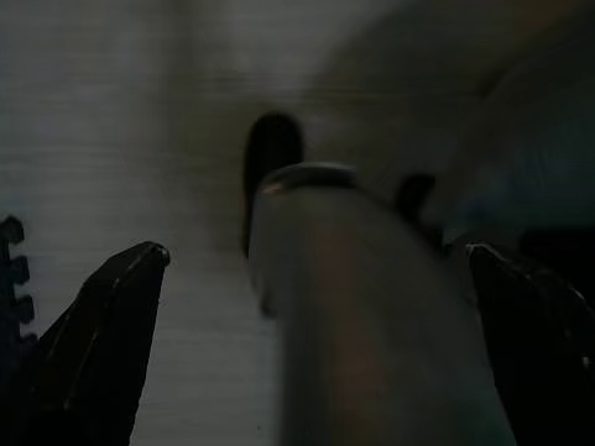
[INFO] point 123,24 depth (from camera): 577 mm
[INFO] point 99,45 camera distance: 580 mm
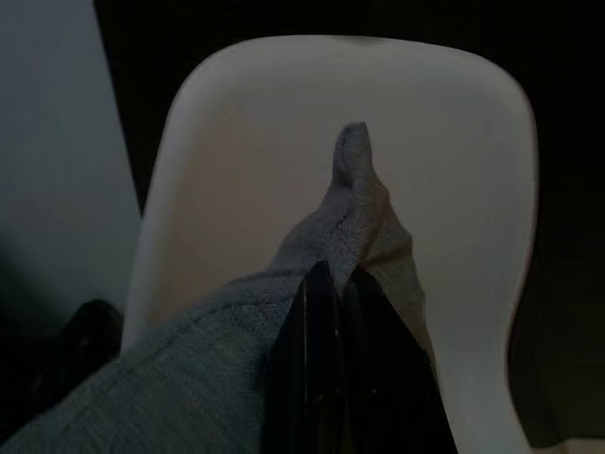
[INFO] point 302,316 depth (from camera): 82 mm
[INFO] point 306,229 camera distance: 122 mm
